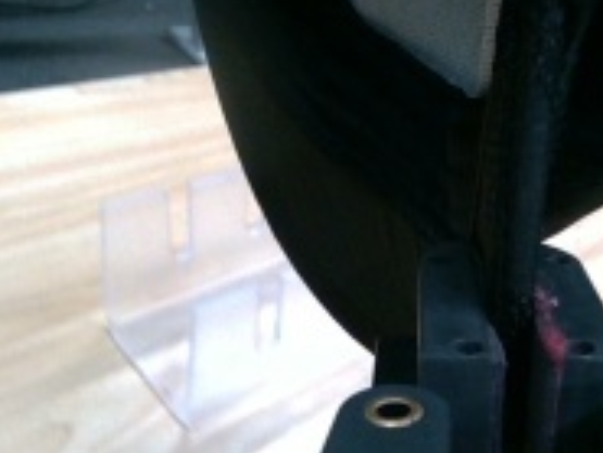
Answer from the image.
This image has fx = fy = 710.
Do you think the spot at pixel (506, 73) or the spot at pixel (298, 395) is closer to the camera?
the spot at pixel (506, 73)
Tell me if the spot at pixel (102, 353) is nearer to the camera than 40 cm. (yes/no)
yes
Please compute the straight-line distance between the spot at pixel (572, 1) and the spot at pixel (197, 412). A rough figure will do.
about 25 cm
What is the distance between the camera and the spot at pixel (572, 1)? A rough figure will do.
about 7 cm
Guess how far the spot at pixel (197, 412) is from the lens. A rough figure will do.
about 29 cm
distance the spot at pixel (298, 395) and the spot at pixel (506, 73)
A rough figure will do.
about 25 cm
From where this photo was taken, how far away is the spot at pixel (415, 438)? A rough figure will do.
about 7 cm
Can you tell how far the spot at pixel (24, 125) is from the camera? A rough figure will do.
about 44 cm
